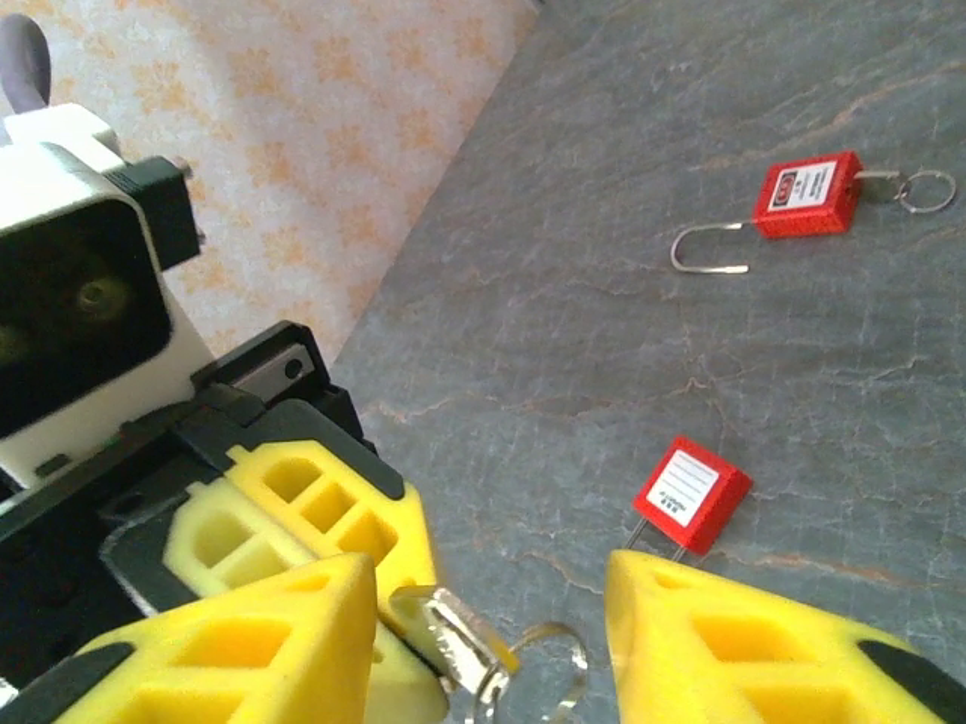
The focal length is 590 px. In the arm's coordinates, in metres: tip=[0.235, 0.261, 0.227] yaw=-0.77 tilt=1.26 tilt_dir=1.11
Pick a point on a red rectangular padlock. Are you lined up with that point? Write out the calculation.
Red rectangular padlock: pixel (690, 493)
Going straight down, the gripper lands at: (891, 718)
Error right in the picture ≈ -0.044 m
Error up in the picture ≈ 0.096 m
Picture right, in the arm's axes = (cos(yaw), sin(yaw)) = (cos(-0.77), sin(-0.77)) = (0.718, -0.696)
Picture up, in the arm's axes = (-sin(yaw), cos(yaw)) = (0.696, 0.718)
Move = error right * picture right + error up * picture up = -0.044 * (0.718, -0.696) + 0.096 * (0.696, 0.718) = (0.035, 0.100) m
New position = tip + move = (0.235, 0.261) + (0.035, 0.100) = (0.270, 0.361) m
Distance to move = sqrt(0.035^2 + 0.100^2) = 0.106 m
Lined up (within 0.02 m)? 0.106 >= 0.02, so no
